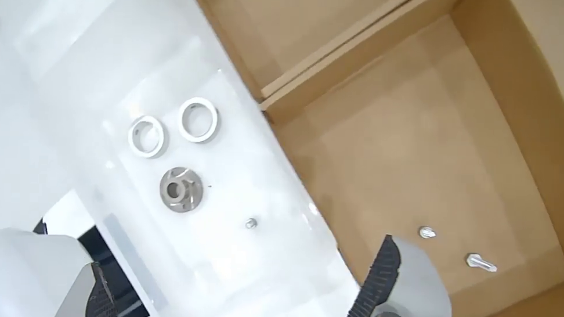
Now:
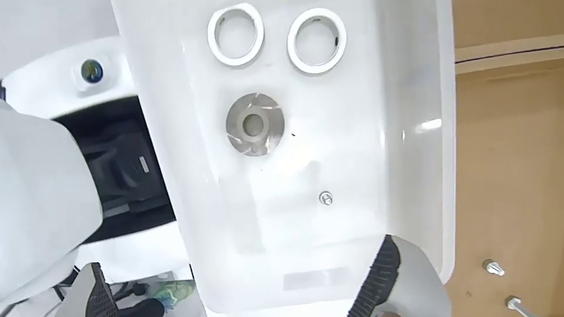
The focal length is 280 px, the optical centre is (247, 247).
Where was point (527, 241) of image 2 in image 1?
[451, 195]
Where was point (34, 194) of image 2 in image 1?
[47, 289]
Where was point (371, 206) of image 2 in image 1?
[292, 218]
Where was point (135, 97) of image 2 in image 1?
hidden
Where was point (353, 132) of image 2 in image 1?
[252, 167]
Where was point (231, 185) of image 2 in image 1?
[182, 240]
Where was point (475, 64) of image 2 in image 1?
[285, 87]
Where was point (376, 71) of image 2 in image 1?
[249, 119]
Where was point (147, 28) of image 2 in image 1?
[83, 157]
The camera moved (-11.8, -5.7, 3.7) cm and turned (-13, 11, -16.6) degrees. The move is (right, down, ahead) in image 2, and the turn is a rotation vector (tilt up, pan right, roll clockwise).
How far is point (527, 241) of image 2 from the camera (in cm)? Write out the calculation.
Match in image 1: (451, 195)
Lens distortion: too large to triangulate
Depth ≈ 26.7 cm
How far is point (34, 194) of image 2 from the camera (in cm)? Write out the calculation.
Match in image 1: (47, 289)
Lens distortion: small
Corrected for the turn = (47, 289) rotated by (13, -11, 16.6) degrees = (-47, 148)
Parallax in x = -47 - 34 = -81 px
Pixels from centre = -47 - 247 = -294 px
Depth = (focal length * move right - pixels from centre * move ahead) / parallax = (280 * (-11.8) - (-294) * 3.7) / (-81) = (-3304 - (-1087.8)) / (-81) = -2216.2 / (-81) = 27.4 cm
